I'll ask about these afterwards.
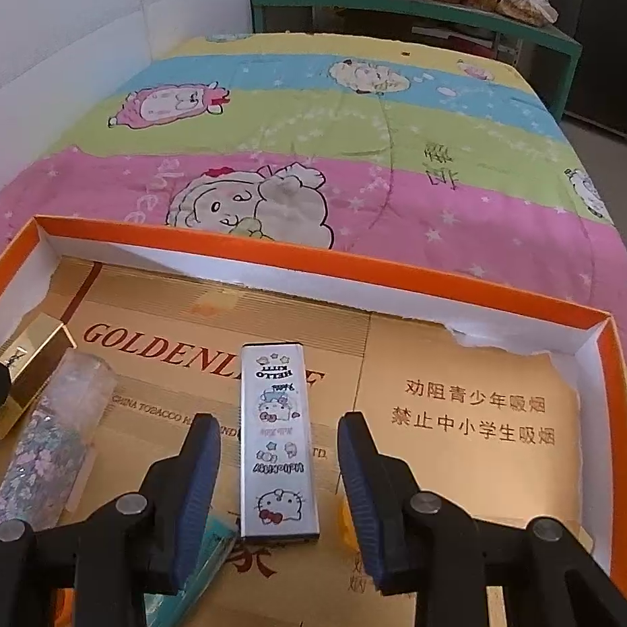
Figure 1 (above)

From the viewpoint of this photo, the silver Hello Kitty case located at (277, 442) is 5.4 inches away.
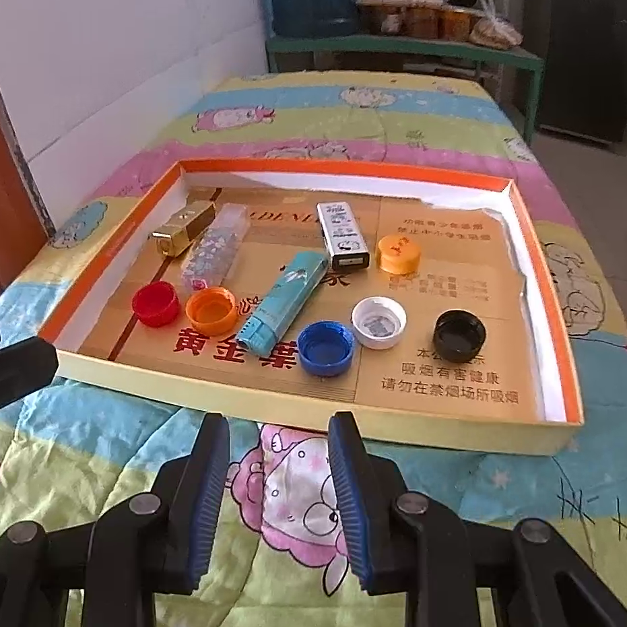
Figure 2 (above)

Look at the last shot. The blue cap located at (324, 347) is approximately 1.2 inches in width.
